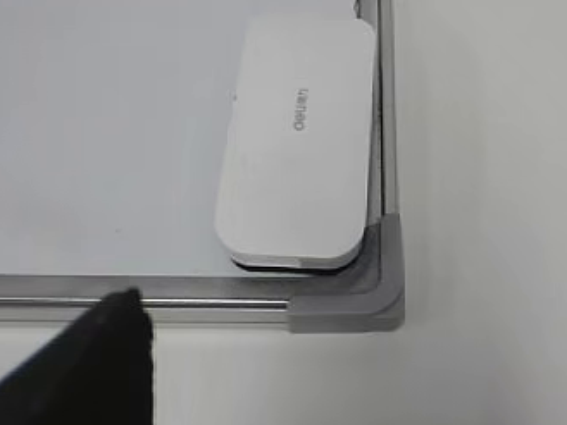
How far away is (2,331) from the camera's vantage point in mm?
356

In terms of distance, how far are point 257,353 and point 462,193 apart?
0.383 ft

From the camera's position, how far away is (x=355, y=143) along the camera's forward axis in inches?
14.45

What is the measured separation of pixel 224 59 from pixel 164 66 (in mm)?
29

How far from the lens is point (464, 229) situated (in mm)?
368

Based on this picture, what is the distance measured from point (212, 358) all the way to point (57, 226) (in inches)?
3.54

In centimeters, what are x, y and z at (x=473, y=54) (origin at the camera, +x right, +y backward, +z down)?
(9.7, -42.2, -8.1)

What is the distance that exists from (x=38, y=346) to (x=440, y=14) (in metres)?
0.25

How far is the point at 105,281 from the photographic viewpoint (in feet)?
1.17

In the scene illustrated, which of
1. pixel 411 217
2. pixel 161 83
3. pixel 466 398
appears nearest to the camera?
pixel 466 398

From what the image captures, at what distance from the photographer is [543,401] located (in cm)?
32.6

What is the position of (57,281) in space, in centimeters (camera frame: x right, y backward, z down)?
(-9.0, -35.7, 2.7)

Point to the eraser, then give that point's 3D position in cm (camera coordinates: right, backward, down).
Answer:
(295,141), at (0.5, -37.3, -3.1)

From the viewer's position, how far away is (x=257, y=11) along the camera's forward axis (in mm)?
436

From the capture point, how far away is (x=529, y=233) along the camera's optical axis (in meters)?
0.36

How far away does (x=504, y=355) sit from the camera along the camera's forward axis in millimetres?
336

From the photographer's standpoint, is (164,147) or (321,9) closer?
(164,147)

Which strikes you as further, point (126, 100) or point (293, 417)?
point (126, 100)
